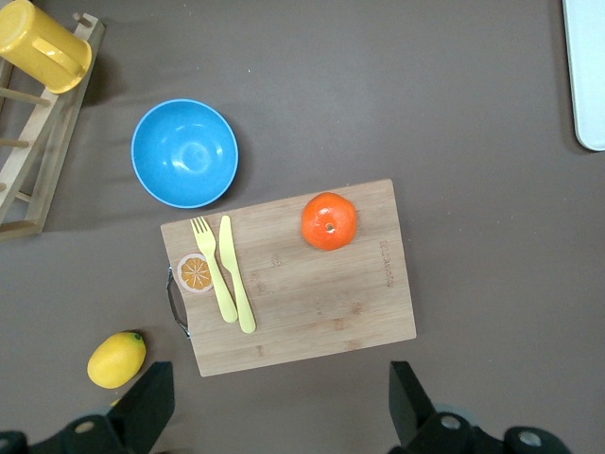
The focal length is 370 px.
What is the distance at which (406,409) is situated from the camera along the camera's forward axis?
122 millimetres

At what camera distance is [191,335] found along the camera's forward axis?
0.54m

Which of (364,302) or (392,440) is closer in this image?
(364,302)

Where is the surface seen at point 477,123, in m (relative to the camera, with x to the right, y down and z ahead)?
(0.237, -0.148, 0.501)

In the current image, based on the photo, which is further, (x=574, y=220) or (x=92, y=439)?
(x=574, y=220)

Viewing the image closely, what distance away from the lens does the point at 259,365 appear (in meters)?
0.55

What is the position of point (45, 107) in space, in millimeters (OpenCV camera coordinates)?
(-320, -153, 448)

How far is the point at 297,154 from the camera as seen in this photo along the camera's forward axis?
20.09 inches

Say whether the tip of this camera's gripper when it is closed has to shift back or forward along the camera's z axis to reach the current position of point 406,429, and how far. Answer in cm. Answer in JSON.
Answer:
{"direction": "back", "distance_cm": 4.2}

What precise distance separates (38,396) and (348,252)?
536 millimetres

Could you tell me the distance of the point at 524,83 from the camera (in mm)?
493

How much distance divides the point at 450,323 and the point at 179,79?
1.710 feet

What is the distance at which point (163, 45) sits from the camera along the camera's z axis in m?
0.49

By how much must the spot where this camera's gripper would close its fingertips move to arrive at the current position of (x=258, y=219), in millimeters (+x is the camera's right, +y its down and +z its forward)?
(-55, -78, 347)

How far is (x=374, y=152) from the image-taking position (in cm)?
50.9

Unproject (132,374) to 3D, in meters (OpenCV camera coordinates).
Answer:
(-0.250, 0.207, 0.526)

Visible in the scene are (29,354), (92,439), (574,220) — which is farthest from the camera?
(29,354)

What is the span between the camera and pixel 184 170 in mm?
500

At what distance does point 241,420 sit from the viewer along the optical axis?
576 millimetres

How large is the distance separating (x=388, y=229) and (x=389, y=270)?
60 mm

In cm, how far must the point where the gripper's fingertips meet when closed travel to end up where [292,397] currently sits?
45.0

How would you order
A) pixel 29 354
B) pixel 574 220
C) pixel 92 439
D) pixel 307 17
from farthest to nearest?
pixel 29 354, pixel 574 220, pixel 307 17, pixel 92 439

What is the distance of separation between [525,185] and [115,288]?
2.008ft

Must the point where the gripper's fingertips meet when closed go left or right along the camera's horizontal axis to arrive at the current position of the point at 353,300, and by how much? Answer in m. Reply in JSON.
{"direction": "right", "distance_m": 0.079}

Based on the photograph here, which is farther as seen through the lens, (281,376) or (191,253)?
(281,376)

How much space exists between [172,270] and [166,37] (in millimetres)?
319

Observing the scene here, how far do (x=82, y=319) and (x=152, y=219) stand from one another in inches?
7.56
